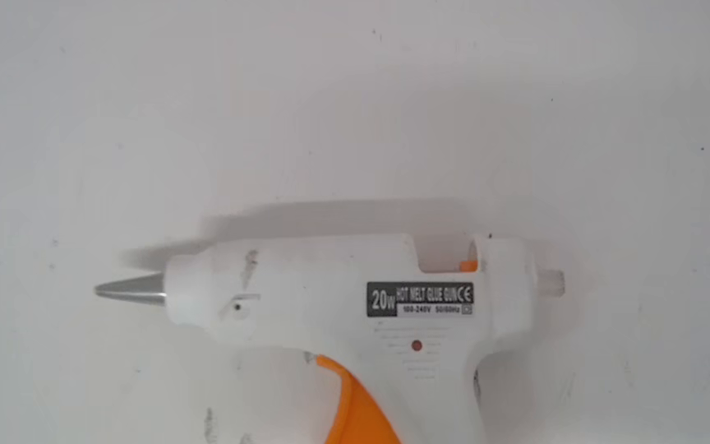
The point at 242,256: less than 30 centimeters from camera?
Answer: yes
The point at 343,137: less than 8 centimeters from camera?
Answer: no
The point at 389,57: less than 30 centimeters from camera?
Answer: yes
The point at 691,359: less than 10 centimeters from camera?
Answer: no
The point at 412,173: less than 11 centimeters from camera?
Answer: no
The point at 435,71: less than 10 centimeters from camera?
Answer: no
